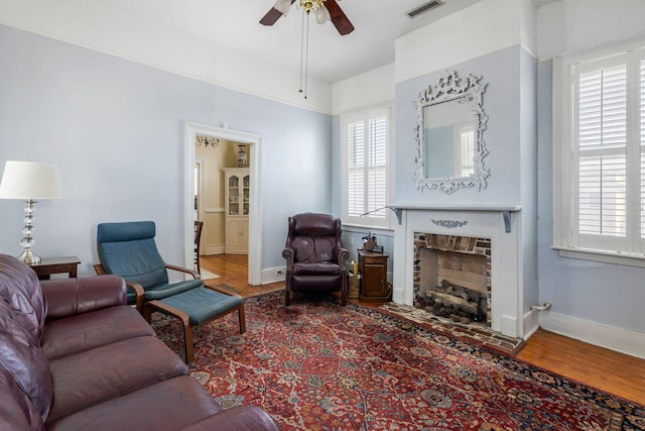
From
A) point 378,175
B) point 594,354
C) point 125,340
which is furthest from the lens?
point 378,175

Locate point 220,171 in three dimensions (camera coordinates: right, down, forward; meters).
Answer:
(-2.44, -1.06, 7.33)

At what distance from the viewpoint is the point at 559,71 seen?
299 cm

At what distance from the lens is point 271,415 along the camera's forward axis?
72.3 inches

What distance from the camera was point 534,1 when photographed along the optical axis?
9.97 feet

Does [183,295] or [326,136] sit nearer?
[183,295]

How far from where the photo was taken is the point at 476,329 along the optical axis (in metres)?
3.08

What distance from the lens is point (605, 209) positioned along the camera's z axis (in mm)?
2785

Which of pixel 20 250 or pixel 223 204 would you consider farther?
pixel 223 204

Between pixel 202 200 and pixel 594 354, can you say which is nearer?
pixel 594 354

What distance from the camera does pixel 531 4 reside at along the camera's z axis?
3.04 metres

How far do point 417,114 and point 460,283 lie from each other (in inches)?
81.3

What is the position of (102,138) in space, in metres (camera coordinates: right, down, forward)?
(-2.32, -0.81, 3.24)

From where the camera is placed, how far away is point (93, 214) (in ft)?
10.6

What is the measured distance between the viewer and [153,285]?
3156 mm

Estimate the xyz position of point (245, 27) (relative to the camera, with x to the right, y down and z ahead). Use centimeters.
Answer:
(-91, -222, 363)

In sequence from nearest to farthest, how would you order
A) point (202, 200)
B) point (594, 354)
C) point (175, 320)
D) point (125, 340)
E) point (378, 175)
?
point (125, 340)
point (594, 354)
point (175, 320)
point (378, 175)
point (202, 200)

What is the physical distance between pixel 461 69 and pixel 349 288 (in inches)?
115

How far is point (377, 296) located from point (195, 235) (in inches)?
105

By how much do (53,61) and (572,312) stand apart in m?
5.57

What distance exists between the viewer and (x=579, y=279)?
293 cm

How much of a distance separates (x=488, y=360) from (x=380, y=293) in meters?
1.66

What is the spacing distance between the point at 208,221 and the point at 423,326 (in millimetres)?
5568
